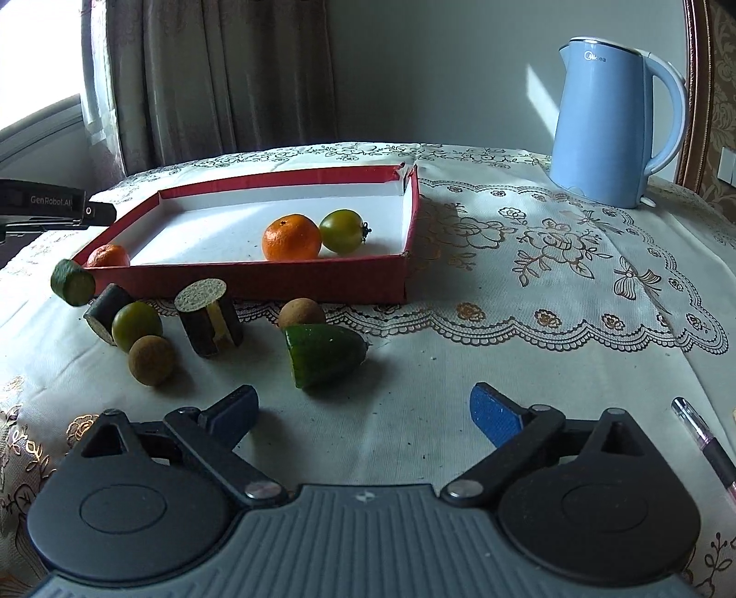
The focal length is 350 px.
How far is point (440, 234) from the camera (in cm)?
28.7
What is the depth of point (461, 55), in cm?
83.6
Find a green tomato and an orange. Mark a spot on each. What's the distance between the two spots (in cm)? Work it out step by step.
Green tomato: at (342, 231), depth ≈ 25.0 cm
Orange: at (290, 237), depth ≈ 23.0 cm
Offset across the image ≈ 3.5 cm
Depth offset = 25.0 - 23.0 = 2.0 cm
Distance = √(offset across the image² + depth offset²) = √(3.5² + 2.0²) = 4.0 cm
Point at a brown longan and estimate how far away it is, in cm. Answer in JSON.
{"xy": [151, 359], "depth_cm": 16.0}
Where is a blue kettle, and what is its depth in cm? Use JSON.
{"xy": [606, 123], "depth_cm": 31.2}
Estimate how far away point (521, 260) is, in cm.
25.3
